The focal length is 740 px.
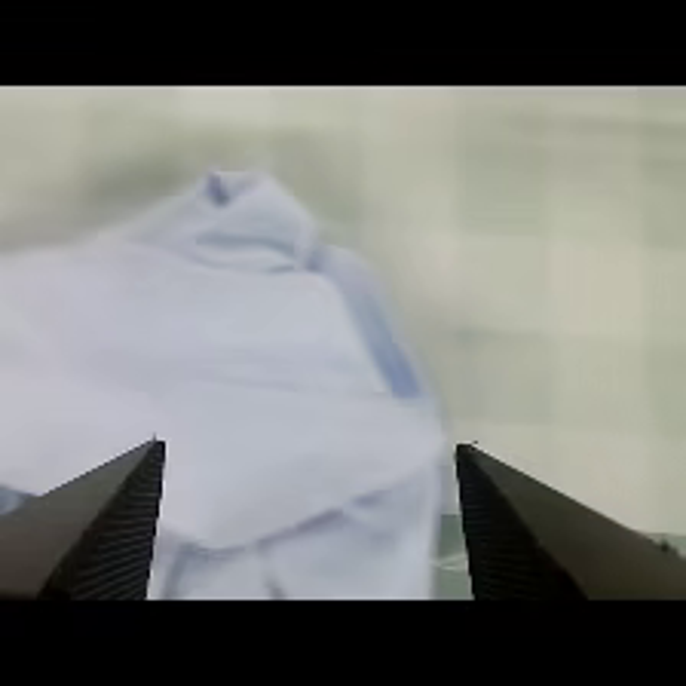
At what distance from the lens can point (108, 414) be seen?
1.026 ft

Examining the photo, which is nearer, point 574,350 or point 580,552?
point 580,552

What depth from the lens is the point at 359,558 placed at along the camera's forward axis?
0.307m

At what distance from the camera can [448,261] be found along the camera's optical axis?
315 millimetres

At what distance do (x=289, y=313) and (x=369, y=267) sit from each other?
39 mm

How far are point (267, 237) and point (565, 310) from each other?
0.429 ft

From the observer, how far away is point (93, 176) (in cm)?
31.6

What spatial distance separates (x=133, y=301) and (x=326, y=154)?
10.4cm

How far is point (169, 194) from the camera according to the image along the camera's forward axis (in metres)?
0.316

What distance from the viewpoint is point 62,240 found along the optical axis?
316 mm

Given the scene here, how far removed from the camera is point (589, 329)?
314 millimetres

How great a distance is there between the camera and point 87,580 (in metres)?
0.084

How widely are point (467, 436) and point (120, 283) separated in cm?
16.1

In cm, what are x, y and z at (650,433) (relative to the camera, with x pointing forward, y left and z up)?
(31.1, -14.0, -3.3)

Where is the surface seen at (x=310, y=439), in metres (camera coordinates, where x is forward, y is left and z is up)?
(0.314, 0.004, -0.036)

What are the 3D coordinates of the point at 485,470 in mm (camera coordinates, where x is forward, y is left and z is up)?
(105, -24, -17)

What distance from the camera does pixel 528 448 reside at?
31.1cm

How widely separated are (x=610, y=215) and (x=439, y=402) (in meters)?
0.109

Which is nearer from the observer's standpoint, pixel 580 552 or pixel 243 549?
pixel 580 552

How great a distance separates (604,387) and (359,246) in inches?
4.73

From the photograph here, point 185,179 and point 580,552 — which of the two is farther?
point 185,179
